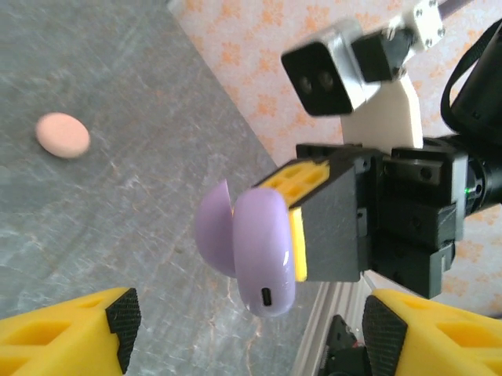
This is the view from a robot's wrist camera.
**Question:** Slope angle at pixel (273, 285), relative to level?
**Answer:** Approximately 62 degrees

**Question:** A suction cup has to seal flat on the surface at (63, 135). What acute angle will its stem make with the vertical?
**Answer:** Approximately 9 degrees

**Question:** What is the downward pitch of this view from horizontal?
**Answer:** Approximately 32 degrees

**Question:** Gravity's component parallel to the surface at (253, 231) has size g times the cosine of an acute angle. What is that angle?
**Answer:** Approximately 19 degrees

